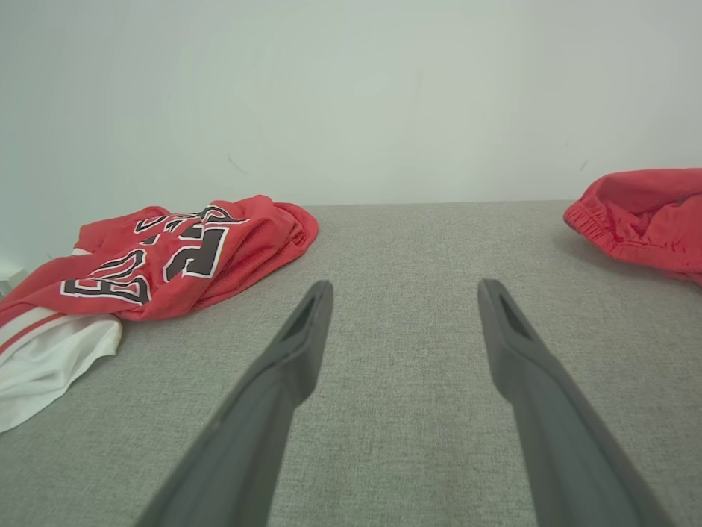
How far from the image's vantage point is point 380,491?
0.558 ft

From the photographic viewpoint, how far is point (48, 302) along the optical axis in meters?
0.283

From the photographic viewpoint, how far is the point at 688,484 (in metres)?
0.140

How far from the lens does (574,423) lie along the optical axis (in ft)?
0.199

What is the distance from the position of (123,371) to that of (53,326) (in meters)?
0.064

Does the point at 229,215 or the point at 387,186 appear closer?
the point at 229,215

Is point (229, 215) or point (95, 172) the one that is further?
point (95, 172)

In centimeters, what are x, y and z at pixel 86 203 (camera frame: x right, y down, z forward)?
(-50.6, -11.5, 76.4)

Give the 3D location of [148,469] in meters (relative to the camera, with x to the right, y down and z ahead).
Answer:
(-0.110, 0.112, 0.203)

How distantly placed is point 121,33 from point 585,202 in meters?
0.699

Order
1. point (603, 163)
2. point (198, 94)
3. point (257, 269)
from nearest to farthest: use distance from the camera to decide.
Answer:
point (257, 269) → point (603, 163) → point (198, 94)

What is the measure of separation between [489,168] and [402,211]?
0.251 metres

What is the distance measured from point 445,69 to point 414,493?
559 millimetres

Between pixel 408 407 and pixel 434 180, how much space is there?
48.7 centimetres

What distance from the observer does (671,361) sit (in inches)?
7.49

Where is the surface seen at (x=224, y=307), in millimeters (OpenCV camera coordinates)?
(-101, 37, 309)

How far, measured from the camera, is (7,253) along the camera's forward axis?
2.837ft

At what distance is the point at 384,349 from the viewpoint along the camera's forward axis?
239 mm

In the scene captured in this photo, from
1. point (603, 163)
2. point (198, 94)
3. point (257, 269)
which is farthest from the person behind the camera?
point (198, 94)

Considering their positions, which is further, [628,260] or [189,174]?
[189,174]

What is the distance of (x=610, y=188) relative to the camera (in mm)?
272

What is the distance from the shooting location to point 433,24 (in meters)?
0.516

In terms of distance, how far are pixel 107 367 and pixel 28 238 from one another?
75.7cm
